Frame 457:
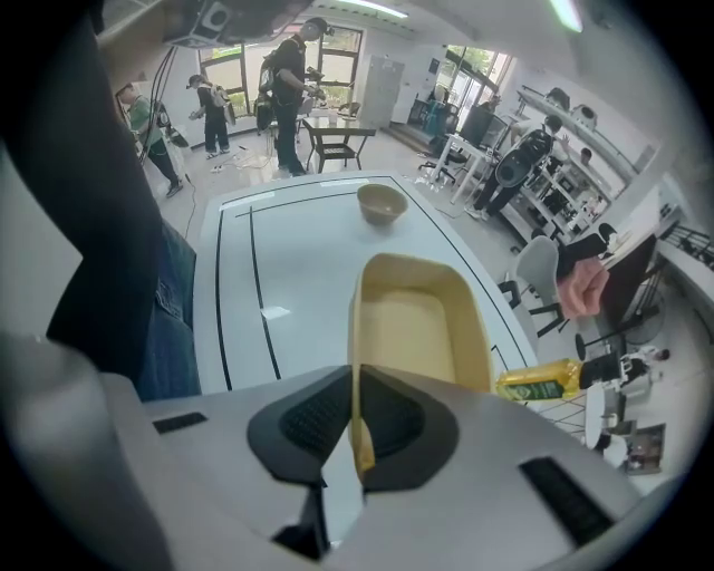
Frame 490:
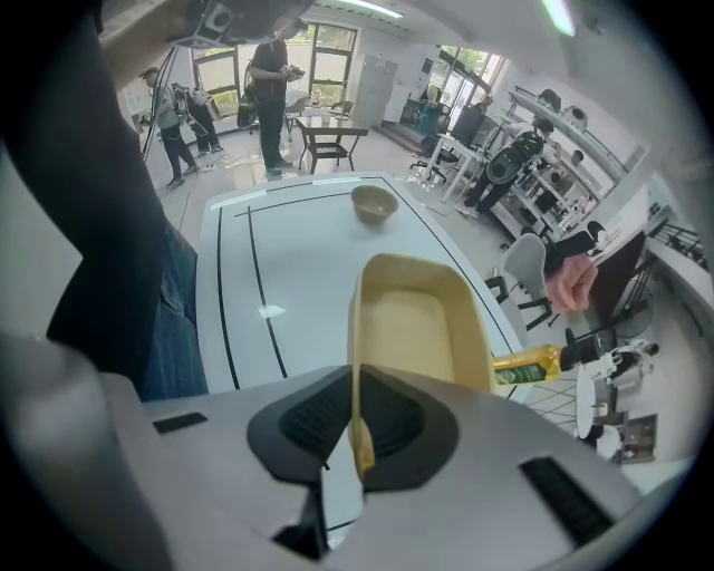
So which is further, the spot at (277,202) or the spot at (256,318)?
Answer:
the spot at (277,202)
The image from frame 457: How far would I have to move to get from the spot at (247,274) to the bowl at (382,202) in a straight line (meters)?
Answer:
0.340 m
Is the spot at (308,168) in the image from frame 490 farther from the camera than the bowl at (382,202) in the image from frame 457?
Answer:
yep
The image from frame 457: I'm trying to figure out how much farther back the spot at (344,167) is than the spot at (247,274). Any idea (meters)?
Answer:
1.855 m
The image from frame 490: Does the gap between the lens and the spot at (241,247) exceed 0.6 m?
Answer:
nope
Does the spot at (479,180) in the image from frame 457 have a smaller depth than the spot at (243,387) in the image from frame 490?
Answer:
nope
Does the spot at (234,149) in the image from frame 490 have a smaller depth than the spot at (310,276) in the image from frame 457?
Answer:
nope
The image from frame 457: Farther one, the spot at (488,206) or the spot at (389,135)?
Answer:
the spot at (389,135)
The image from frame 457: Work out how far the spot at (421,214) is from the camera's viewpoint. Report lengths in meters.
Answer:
0.415 m
